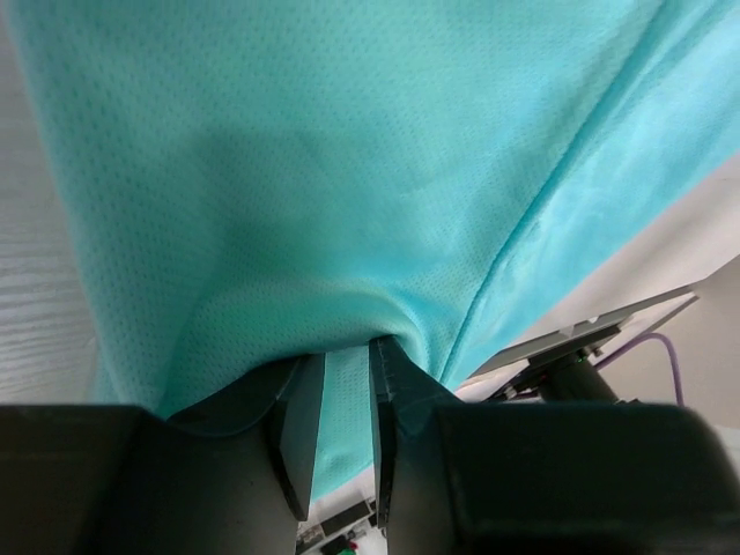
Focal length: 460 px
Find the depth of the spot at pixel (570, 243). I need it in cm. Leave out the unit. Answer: 19.2
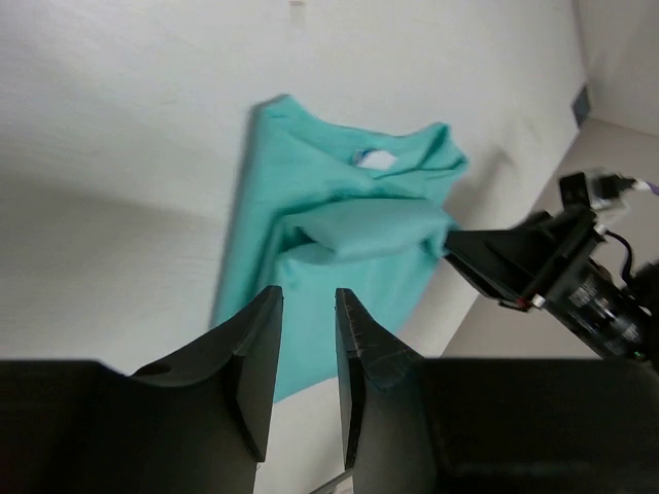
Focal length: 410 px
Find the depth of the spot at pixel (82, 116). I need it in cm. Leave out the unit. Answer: 15.4
